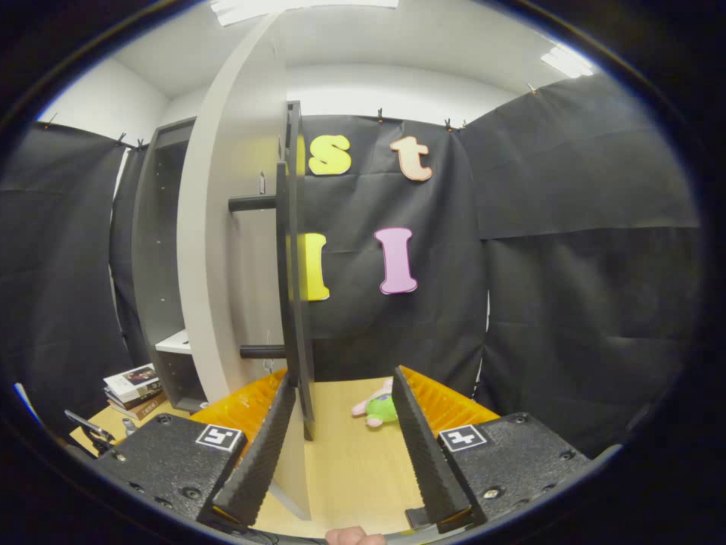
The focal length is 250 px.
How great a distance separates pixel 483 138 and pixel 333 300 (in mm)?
1176

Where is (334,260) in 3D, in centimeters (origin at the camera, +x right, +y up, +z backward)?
(-12.2, 6.2, -104.3)

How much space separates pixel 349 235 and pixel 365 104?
2.903 feet

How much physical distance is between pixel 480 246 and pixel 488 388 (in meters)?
0.890

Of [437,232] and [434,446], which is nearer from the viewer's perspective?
[434,446]

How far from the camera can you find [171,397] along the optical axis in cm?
39.8

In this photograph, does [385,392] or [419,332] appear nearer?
[385,392]

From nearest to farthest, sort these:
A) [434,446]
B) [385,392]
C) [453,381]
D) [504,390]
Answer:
[434,446], [385,392], [504,390], [453,381]

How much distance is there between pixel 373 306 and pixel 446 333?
1.369 ft

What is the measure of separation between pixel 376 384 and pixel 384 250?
0.653 m

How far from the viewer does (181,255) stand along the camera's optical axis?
0.090m

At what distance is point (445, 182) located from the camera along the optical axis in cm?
107.1

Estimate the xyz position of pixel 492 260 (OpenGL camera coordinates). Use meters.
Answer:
(0.637, 0.072, -1.068)

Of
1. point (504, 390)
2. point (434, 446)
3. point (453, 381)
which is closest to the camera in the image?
point (434, 446)

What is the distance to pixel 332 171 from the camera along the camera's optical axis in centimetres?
102.3

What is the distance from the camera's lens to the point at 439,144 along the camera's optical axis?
3.489 ft

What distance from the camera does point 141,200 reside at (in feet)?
1.239

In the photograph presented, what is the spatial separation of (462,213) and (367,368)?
0.973 metres

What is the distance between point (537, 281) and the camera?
0.847m

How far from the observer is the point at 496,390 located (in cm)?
103.2

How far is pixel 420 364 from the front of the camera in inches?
44.79

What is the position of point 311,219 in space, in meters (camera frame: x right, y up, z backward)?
(-0.225, 0.264, -1.027)

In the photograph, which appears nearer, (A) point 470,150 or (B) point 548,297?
(B) point 548,297
